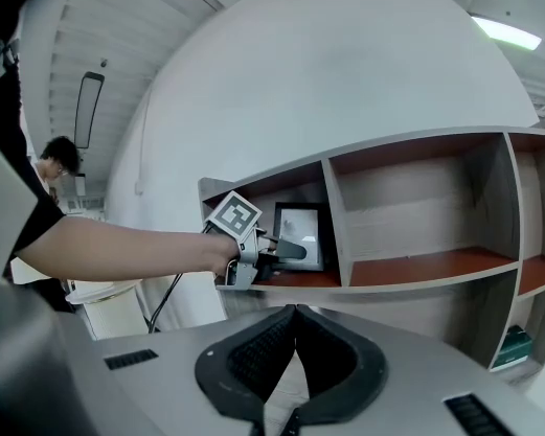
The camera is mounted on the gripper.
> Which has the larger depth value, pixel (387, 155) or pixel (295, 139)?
pixel (295, 139)
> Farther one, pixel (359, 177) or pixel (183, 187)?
pixel (183, 187)
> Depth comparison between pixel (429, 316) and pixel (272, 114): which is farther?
pixel (272, 114)
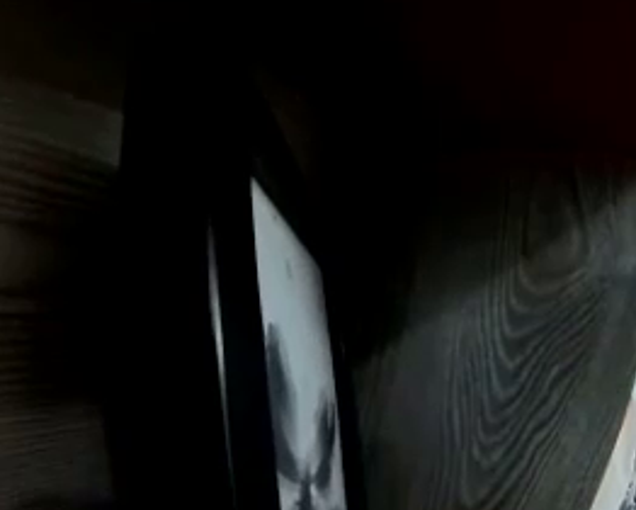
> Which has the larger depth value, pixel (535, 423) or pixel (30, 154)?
pixel (535, 423)
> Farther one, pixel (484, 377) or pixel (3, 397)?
pixel (484, 377)
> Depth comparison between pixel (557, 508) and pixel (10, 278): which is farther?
pixel (557, 508)
